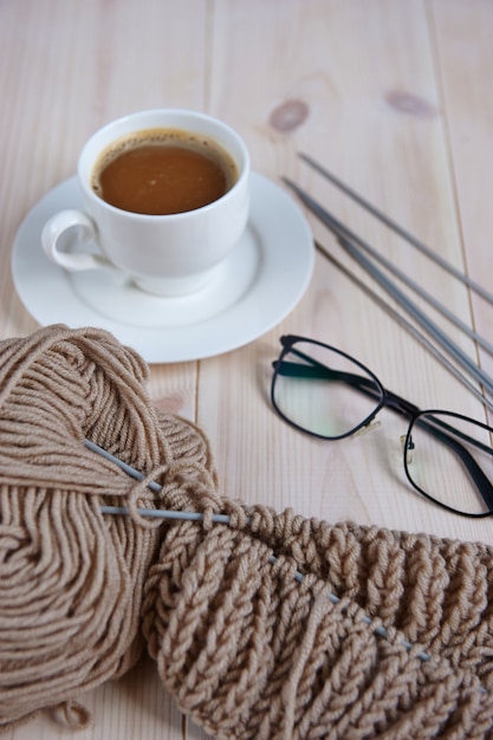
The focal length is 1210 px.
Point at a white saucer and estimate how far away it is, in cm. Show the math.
Pixel: (182, 317)
Edge pixels: (17, 291), (310, 277)
Span in the image = sqrt((310 - 17)^2 + (291 - 277)^2) = 293 px
Real span ≈ 14.7 cm
Distance = focal length * real span / span in the image = 1210 * 14.7 / 293 = 60.7 cm
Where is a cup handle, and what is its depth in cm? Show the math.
Pixel: (83, 239)
Edge pixels: (51, 218), (114, 270)
Span in the image = sqrt((114 - 51)^2 + (270 - 218)^2) = 82 px
Real span ≈ 3.9 cm
Distance = focal length * real span / span in the image = 1210 * 3.9 / 82 = 57.5 cm
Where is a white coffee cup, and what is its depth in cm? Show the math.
Pixel: (146, 234)
Edge pixels: (53, 260), (247, 173)
Span in the image = sqrt((247 - 53)^2 + (260 - 173)^2) = 213 px
Real span ≈ 10.2 cm
Distance = focal length * real span / span in the image = 1210 * 10.2 / 213 = 57.9 cm
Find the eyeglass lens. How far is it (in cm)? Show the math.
Pixel: (324, 390)
Edge pixels: (277, 368), (373, 414)
Span in the image = sqrt((373 - 277)^2 + (414 - 368)^2) = 106 px
Real span ≈ 5.1 cm
Distance = focal length * real span / span in the image = 1210 * 5.1 / 106 = 58.2 cm
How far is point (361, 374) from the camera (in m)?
0.587
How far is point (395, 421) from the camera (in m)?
0.574
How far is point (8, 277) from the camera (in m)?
0.621
